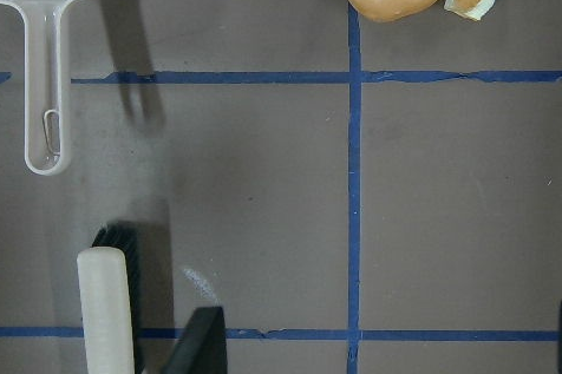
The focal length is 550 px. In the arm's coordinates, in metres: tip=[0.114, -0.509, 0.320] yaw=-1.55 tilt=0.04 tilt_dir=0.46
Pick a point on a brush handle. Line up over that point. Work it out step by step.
Brush handle: at (102, 267)
Spot straight below the gripper: (368, 156)
Offset right in the image ≈ -0.218 m
Offset up in the image ≈ -0.078 m
Image right, in the arm's axes = (cos(yaw), sin(yaw)) = (cos(-1.55), sin(-1.55)) = (0.021, -1.000)
Image up, in the arm's axes = (-sin(yaw), cos(yaw)) = (1.000, 0.021)
Move = offset right × image right + offset up × image up = -0.218 × (0.021, -1.000) + (-0.078) × (1.000, 0.021) = (-0.083, 0.216) m
Target = tip + move = (0.114, -0.509) + (-0.083, 0.216) = (0.031, -0.293) m
Distance to move = √((-0.083)² + 0.216²) = 0.231 m
Lined up already (within 0.02 m)? 0.231 ≥ 0.02, so no
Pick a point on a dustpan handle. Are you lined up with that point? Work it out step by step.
Dustpan handle: at (46, 43)
Spot straight below the gripper: (368, 156)
Offset right in the image ≈ -0.237 m
Offset up in the image ≈ 0.101 m
Image right, in the arm's axes = (cos(yaw), sin(yaw)) = (cos(-1.55), sin(-1.55)) = (0.021, -1.000)
Image up, in the arm's axes = (-sin(yaw), cos(yaw)) = (1.000, 0.021)
Move = offset right × image right + offset up × image up = -0.237 × (0.021, -1.000) + 0.101 × (1.000, 0.021) = (0.096, 0.239) m
Target = tip + move = (0.114, -0.509) + (0.096, 0.239) = (0.210, -0.270) m
Distance to move = √(0.096² + 0.239²) = 0.258 m
Lined up (within 0.02 m)? 0.258 ≥ 0.02, so no
